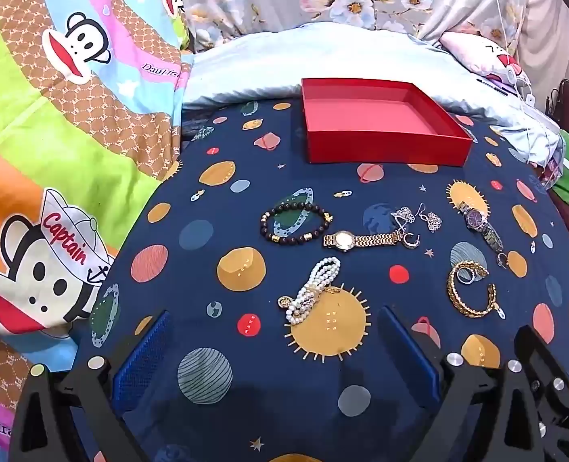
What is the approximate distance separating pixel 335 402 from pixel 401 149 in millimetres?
294

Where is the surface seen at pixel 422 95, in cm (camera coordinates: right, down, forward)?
(27.1, -26.2, 37.6)

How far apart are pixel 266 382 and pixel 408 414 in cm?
11.3

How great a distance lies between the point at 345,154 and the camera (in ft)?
0.991

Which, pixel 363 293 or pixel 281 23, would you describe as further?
pixel 281 23

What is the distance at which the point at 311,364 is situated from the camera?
0.549 ft

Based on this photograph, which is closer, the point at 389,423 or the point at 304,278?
the point at 389,423

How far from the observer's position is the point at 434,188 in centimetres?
27.0

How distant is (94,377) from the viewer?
51 millimetres

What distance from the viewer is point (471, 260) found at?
20.4cm

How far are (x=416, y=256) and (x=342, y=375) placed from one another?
0.132 meters

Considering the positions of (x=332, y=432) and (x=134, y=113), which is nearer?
(x=332, y=432)

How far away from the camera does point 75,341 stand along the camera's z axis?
0.679 feet

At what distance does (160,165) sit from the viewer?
1.293ft

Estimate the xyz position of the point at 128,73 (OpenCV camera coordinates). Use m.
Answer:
(-0.368, -0.384, 0.420)

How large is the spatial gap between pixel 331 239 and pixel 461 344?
161 mm

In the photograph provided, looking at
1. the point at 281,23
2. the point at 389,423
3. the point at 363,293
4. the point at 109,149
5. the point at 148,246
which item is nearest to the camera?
the point at 389,423

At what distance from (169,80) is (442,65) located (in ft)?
3.111

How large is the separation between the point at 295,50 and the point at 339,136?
63.9 centimetres

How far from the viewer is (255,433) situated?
0.441ft

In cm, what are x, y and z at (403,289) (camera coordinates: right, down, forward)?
(10.6, 5.1, 19.8)

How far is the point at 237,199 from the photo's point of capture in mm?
289

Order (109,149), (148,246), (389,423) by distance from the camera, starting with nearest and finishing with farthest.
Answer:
1. (389,423)
2. (148,246)
3. (109,149)
